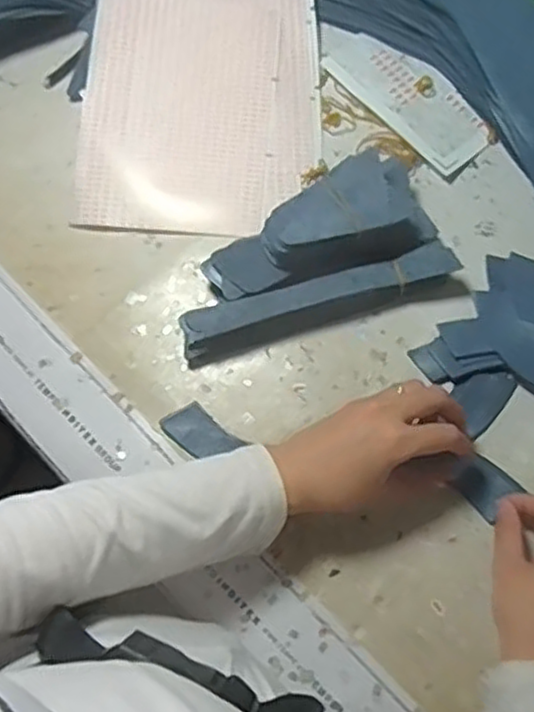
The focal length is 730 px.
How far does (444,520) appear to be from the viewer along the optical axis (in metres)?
0.497

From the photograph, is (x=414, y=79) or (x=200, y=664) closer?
(x=200, y=664)

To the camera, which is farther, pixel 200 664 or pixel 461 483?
pixel 461 483

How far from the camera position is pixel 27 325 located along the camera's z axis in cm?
55.1

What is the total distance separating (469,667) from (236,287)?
0.299 meters

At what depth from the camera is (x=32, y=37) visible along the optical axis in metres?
0.615

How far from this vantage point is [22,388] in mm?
537

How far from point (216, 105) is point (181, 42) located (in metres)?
0.061

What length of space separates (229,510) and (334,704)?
15.0cm

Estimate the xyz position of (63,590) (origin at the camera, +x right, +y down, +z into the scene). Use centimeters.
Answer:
(-10.9, 12.6, 39.7)

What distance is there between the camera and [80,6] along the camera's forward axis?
607mm

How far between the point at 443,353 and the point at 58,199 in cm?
32.3

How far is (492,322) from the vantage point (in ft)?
1.728

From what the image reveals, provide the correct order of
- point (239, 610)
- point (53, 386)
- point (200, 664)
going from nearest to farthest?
point (200, 664), point (239, 610), point (53, 386)

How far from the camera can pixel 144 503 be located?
41.8cm

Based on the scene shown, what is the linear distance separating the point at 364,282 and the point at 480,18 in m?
0.234

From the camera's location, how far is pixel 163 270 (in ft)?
1.841

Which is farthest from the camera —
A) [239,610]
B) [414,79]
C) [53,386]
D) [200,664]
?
[414,79]

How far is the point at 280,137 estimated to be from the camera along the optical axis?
58.0 cm

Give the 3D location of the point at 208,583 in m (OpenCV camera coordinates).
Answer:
(-0.039, 0.152, 0.490)

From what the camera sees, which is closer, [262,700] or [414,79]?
[262,700]

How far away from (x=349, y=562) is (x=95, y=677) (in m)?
0.205

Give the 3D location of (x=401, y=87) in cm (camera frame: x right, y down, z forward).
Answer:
(11.1, -22.2, 59.1)
